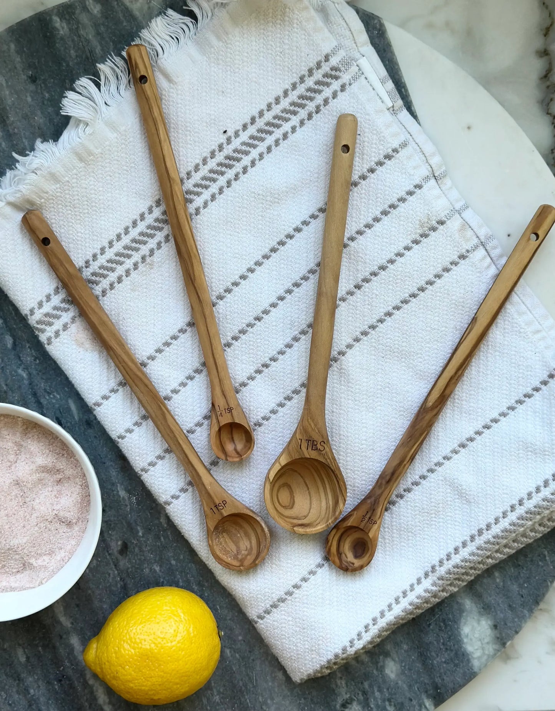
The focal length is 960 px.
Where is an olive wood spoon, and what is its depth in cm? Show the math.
Position in the image: (310, 446)
Edge pixels: (299, 532), (347, 114)
Apparent size = √((347 - 299)² + (532 - 114)²) = 421 px
Real size ≈ 24.9 cm
Distance = focal length × real size / apparent size = 960 × 24.9 / 421 = 56.8 cm
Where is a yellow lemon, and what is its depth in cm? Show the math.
Position in the image: (156, 647)
Edge pixels: (91, 670), (215, 624)
Apparent size = √((215 - 91)² + (670 - 624)²) = 132 px
Real size ≈ 7.4 cm
Distance = focal length × real size / apparent size = 960 × 7.4 / 132 = 53.8 cm
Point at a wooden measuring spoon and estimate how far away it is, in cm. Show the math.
Position in the image: (191, 267)
Edge pixels: (134, 45), (239, 460)
Apparent size = √((239 - 134)² + (460 - 45)²) = 428 px
Real size ≈ 25.5 cm
Distance = focal length × real size / apparent size = 960 × 25.5 / 428 = 57.2 cm
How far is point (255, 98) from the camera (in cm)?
57.5
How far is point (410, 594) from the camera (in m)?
0.58
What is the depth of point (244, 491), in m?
0.59
